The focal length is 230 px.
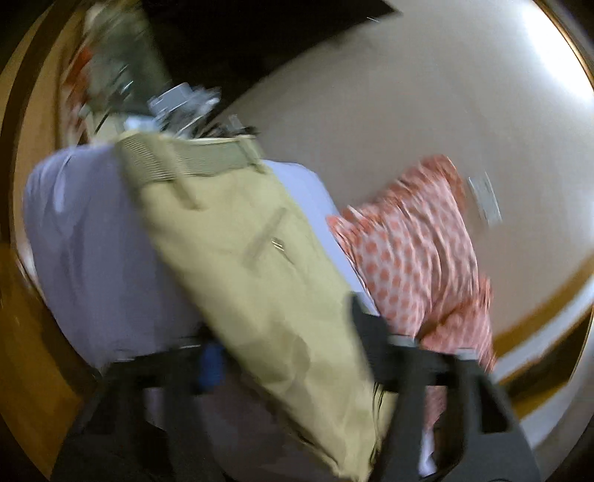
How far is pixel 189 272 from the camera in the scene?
10.1 centimetres

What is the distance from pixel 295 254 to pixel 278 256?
32mm

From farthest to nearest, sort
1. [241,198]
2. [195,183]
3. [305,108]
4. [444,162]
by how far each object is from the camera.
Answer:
1. [305,108]
2. [444,162]
3. [241,198]
4. [195,183]

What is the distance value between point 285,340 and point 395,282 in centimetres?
44.9

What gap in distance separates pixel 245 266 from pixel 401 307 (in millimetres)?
507

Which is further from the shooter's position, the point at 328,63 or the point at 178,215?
the point at 328,63

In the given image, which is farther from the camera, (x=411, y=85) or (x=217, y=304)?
(x=411, y=85)

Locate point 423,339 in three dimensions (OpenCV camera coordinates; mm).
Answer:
(439, 338, 654)

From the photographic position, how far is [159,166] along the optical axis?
10.6cm

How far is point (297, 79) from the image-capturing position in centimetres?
62.7

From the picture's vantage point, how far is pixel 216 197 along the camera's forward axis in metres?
0.146

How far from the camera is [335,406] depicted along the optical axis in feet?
0.486

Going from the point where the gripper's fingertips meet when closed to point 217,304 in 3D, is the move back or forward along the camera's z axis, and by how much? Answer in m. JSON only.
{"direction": "back", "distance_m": 0.025}

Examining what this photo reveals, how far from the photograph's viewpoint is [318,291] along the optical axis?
0.215 meters

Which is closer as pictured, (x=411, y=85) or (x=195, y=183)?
(x=195, y=183)

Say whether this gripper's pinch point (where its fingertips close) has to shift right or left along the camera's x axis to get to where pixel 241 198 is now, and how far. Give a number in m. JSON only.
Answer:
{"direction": "left", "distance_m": 0.044}

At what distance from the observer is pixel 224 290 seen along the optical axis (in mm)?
111

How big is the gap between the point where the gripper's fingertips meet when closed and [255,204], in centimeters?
9.6

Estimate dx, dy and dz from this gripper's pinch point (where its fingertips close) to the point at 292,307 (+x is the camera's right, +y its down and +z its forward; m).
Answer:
(-0.003, 0.012, 0.031)

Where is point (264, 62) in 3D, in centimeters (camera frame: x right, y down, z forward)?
(-9.1, -50.5, 48.9)

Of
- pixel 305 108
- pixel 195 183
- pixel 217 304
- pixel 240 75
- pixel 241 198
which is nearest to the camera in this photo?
pixel 217 304

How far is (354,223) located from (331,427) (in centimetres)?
46.5

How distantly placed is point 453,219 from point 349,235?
0.338 metres

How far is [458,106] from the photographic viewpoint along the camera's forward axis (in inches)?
20.20

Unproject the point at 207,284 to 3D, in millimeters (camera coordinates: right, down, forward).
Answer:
(-44, 21, 105)

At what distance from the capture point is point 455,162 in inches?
22.46

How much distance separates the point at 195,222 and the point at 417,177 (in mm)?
662
